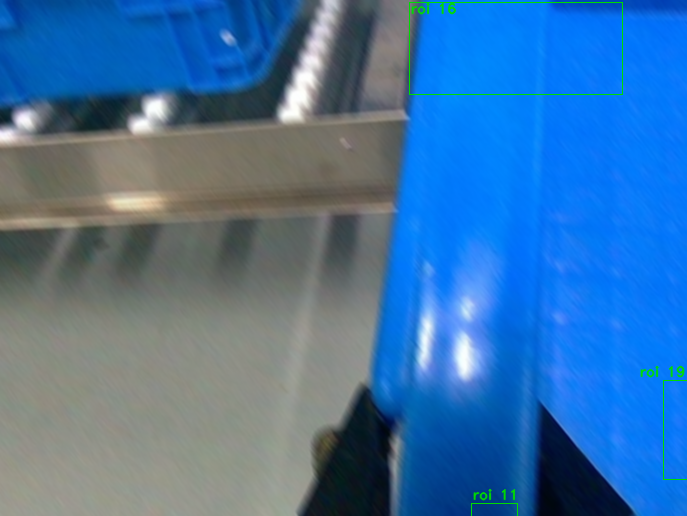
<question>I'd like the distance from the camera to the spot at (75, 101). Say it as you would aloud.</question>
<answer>sixty-eight centimetres</answer>
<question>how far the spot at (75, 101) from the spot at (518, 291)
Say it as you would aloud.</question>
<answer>seventy-one centimetres</answer>
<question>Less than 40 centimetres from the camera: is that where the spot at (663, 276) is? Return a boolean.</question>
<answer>true</answer>
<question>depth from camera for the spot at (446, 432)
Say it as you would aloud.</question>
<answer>seven centimetres</answer>
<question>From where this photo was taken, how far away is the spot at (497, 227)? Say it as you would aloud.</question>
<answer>seven centimetres</answer>
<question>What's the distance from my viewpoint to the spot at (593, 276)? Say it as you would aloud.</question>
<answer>twenty-two centimetres</answer>
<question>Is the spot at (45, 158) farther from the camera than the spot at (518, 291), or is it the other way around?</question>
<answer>the spot at (45, 158)</answer>
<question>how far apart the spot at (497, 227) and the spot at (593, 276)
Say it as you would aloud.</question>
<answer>seventeen centimetres</answer>
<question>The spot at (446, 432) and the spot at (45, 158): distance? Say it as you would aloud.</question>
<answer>sixty centimetres</answer>
